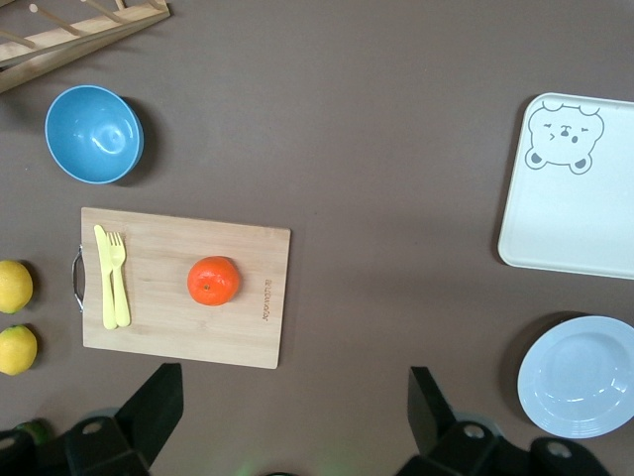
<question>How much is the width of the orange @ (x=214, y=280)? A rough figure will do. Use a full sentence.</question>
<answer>Width-wise, the orange @ (x=214, y=280) comes in at 8 centimetres.</answer>
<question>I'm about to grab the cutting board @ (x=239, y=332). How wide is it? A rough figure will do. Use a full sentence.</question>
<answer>The cutting board @ (x=239, y=332) measures 32 centimetres across.</answer>
